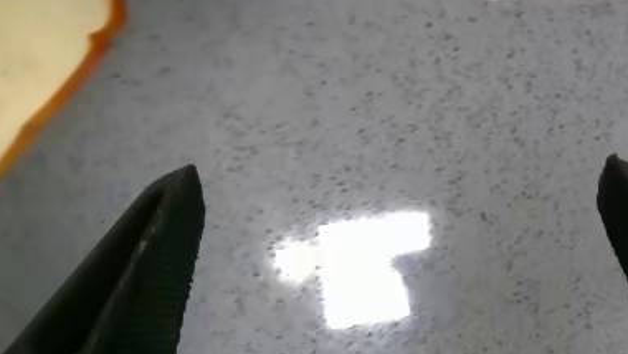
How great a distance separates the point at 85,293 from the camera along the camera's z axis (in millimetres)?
84

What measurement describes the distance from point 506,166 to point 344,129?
0.113 meters

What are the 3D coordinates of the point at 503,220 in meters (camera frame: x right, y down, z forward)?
(0.131, 0.030, 0.358)

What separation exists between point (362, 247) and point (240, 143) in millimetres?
104

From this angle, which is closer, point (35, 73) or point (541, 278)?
point (35, 73)

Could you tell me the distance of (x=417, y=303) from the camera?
0.364 m

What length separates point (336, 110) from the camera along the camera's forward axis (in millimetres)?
334

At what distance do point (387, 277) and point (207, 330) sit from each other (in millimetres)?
124

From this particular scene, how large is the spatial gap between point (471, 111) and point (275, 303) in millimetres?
180

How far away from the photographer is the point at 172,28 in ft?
1.044

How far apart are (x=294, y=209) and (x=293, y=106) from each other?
0.065 metres

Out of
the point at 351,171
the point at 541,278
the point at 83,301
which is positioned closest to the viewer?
the point at 83,301

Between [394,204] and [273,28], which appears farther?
[394,204]

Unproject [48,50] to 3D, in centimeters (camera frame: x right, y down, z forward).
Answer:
(-13.9, -6.6, 29.6)

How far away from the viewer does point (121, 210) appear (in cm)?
33.5

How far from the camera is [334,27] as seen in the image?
325mm

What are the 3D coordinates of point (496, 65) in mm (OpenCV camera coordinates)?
(118, -72, 338)

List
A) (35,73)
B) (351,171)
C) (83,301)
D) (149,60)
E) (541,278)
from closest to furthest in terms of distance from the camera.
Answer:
(83,301) → (35,73) → (149,60) → (351,171) → (541,278)

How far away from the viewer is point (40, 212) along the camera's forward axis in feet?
1.084

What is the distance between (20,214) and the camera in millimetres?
330

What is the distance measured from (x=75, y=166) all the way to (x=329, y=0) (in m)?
0.180

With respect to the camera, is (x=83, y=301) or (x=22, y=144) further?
(x=22, y=144)

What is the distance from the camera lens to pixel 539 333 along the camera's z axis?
37.7 centimetres
